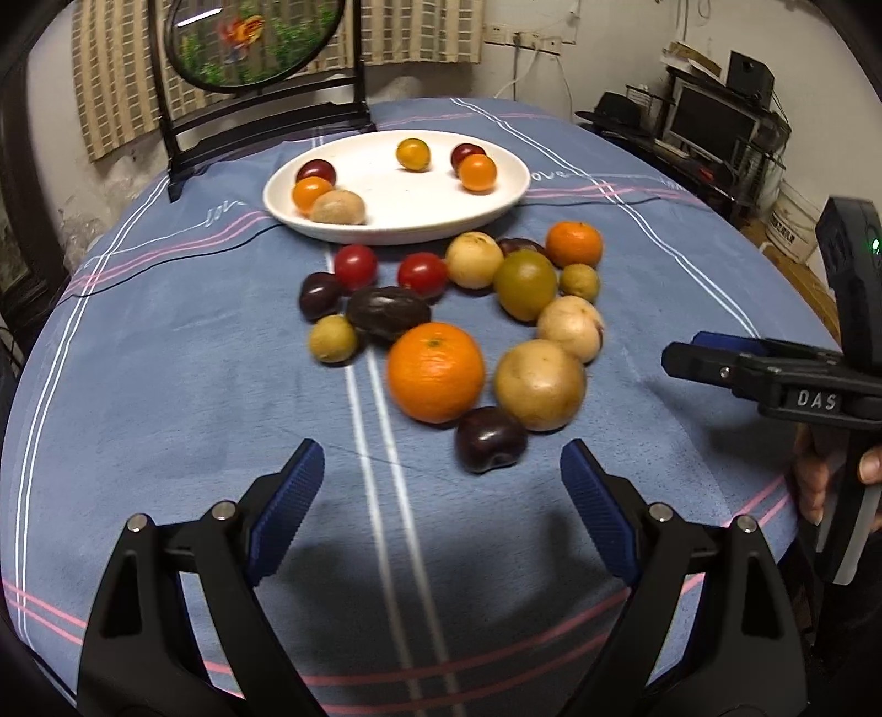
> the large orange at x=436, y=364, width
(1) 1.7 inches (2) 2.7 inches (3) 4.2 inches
1
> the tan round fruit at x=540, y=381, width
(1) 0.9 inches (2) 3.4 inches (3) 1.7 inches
3
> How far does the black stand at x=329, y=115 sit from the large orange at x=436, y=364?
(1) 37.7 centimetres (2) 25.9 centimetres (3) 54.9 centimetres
3
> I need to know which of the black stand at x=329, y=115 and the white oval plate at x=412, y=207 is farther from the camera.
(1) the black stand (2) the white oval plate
1
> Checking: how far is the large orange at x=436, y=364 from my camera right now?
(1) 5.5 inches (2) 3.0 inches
1
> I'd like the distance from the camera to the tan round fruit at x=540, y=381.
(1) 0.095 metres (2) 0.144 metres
2
